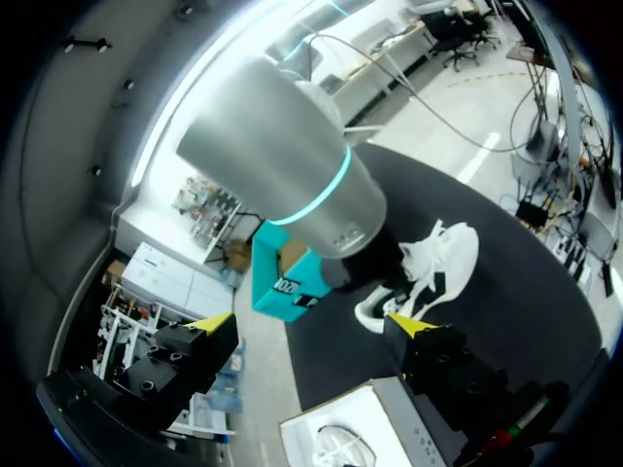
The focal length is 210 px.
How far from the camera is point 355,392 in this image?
11.72 inches

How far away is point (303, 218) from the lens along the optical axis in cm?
15.2

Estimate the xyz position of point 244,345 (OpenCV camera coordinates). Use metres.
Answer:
(-0.850, 1.363, 2.266)

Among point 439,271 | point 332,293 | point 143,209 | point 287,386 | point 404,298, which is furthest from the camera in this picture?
point 143,209

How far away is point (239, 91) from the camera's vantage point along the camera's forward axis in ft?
0.295

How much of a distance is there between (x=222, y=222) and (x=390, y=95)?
3461mm

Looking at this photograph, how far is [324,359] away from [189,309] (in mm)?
2710

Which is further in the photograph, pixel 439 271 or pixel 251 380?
pixel 251 380

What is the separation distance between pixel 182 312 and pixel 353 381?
289.7cm

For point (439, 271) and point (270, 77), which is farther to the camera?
point (439, 271)

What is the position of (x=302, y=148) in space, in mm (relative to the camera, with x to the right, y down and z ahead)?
(-6, -58, 122)

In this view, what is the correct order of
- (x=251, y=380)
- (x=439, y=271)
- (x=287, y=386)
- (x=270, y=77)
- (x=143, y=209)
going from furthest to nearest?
(x=143, y=209) → (x=251, y=380) → (x=287, y=386) → (x=439, y=271) → (x=270, y=77)

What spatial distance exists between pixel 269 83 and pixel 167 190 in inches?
148.55

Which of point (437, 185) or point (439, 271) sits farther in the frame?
point (437, 185)

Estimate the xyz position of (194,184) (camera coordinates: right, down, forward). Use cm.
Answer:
(-193.9, -89.8, 291.6)

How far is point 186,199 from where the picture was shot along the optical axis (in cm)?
303.4

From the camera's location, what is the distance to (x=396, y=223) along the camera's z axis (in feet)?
1.748

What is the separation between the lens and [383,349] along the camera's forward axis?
0.385 m

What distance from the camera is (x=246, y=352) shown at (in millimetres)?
2161

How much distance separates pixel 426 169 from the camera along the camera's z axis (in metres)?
0.525

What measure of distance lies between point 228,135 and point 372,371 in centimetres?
48.1

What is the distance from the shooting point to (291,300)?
590mm

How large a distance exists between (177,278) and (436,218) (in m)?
3.297
